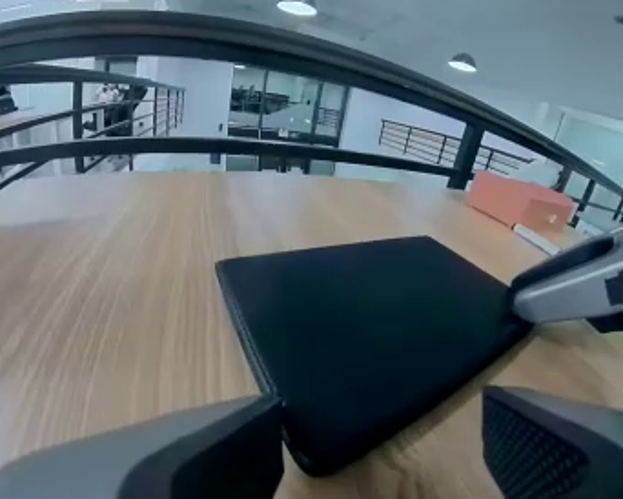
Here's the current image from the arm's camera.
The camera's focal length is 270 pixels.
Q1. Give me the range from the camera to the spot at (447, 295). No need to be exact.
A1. 7 inches

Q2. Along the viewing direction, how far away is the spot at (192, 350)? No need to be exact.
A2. 6 inches

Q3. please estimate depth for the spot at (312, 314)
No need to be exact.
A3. 6 inches

